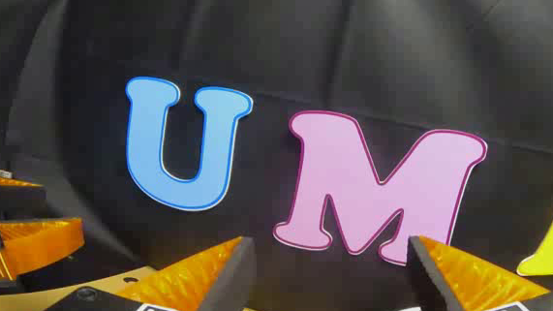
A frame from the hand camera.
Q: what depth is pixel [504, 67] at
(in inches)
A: 16.4 inches.
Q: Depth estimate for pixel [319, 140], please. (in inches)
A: 21.8 inches.
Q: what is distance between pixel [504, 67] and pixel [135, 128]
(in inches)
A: 32.2 inches.
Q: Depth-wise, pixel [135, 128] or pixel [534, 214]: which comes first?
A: Pixel [534, 214].
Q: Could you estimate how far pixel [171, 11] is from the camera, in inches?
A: 25.9 inches.
